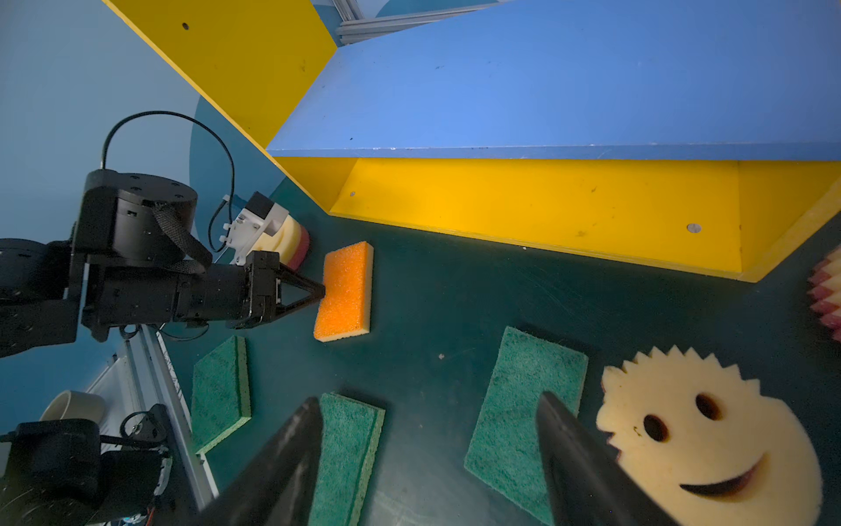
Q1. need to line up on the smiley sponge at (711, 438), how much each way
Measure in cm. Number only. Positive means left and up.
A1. -17.8, -9.7

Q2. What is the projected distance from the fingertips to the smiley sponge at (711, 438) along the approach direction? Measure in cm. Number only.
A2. 4.7

